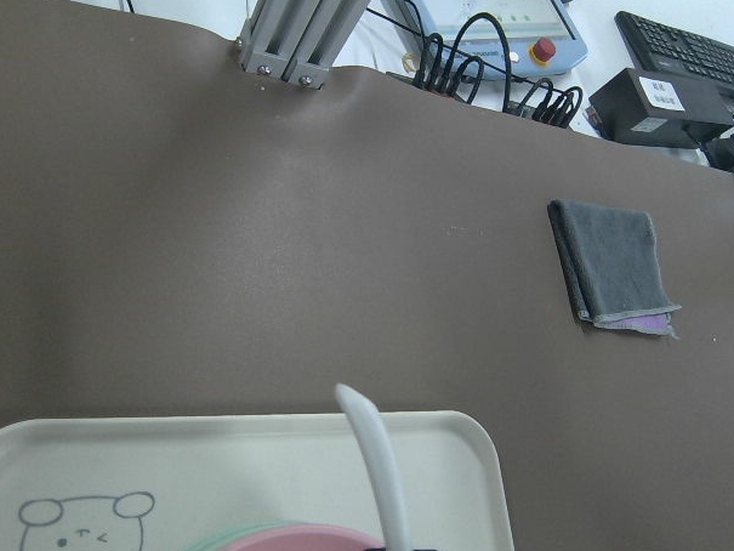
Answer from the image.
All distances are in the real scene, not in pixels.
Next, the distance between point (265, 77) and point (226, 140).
6.8 centimeters

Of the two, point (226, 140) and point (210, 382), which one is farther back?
Point (226, 140)

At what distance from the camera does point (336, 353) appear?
36.9 centimeters

